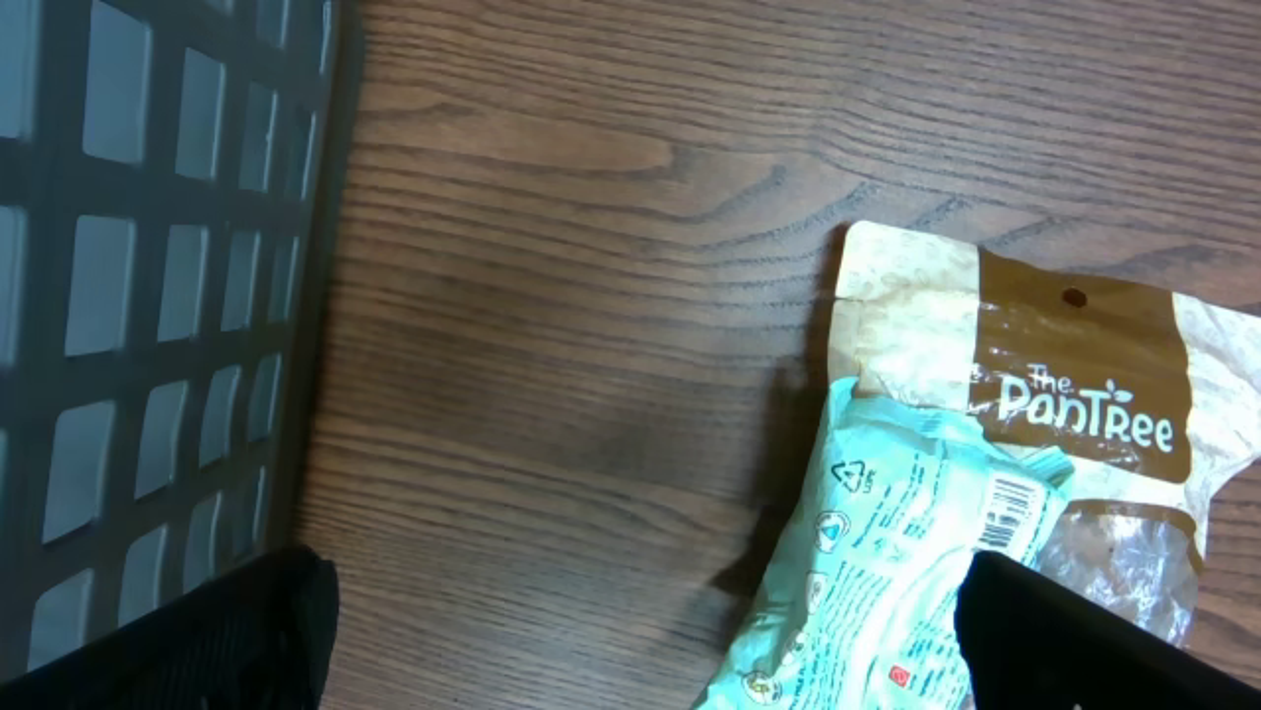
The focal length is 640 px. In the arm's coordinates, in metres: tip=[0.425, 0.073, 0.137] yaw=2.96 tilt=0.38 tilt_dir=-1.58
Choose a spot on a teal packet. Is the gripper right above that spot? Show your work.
Teal packet: pixel (917, 496)
Spot straight below the gripper: (656, 415)
Error right in the picture ≈ 0.076 m
Error up in the picture ≈ -0.013 m
Picture right, in the arm's axes = (cos(yaw), sin(yaw)) = (cos(2.96), sin(2.96)) = (-0.984, 0.181)
Picture up, in the arm's axes = (-sin(yaw), cos(yaw)) = (-0.181, -0.984)
Move = error right · picture right + error up · picture up = 0.076 · (-0.984, 0.181) + (-0.013) · (-0.181, -0.984) = (-0.072, 0.027) m
Goal = tip + move = (0.425, 0.073) + (-0.072, 0.027) = (0.353, 0.100) m
Length of the move = √((-0.072)² + 0.027²) = 0.077 m
Lined up (within 0.02 m)? 0.077 ≥ 0.02, so no
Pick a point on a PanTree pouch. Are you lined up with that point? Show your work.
PanTree pouch: pixel (1096, 365)
Spot straight below the gripper: (656, 415)
Error right in the picture ≈ 0.136 m
Error up in the picture ≈ 0.023 m
Picture right, in the arm's axes = (cos(yaw), sin(yaw)) = (cos(2.96), sin(2.96)) = (-0.984, 0.181)
Picture up, in the arm's axes = (-sin(yaw), cos(yaw)) = (-0.181, -0.984)
Move = error right · picture right + error up · picture up = 0.136 · (-0.984, 0.181) + 0.023 · (-0.181, -0.984) = (-0.138, 0.002) m
Goal = tip + move = (0.425, 0.073) + (-0.138, 0.002) = (0.287, 0.075) m
Length of the move = √((-0.138)² + 0.002²) = 0.138 m
Lined up (within 0.02 m)? 0.138 ≥ 0.02, so no
